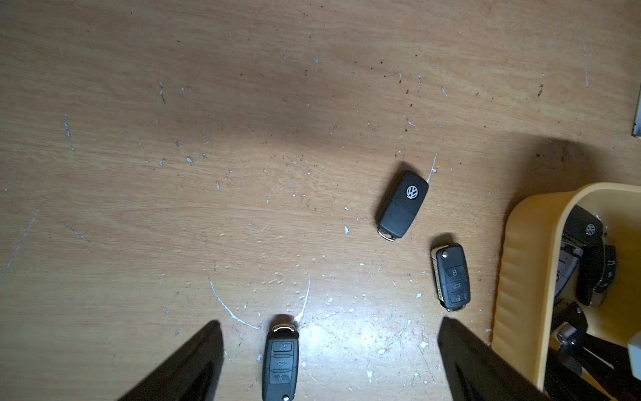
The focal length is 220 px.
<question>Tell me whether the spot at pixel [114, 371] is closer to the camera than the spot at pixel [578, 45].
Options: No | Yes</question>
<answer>Yes</answer>
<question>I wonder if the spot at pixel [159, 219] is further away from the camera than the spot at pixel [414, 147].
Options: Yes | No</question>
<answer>No</answer>
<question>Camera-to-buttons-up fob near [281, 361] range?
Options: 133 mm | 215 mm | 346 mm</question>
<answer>215 mm</answer>
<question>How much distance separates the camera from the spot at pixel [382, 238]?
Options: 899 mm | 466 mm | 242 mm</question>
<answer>242 mm</answer>
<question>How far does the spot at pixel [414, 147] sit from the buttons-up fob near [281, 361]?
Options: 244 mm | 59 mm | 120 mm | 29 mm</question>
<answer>244 mm</answer>
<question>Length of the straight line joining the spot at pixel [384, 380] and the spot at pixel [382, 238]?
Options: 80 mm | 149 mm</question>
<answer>149 mm</answer>
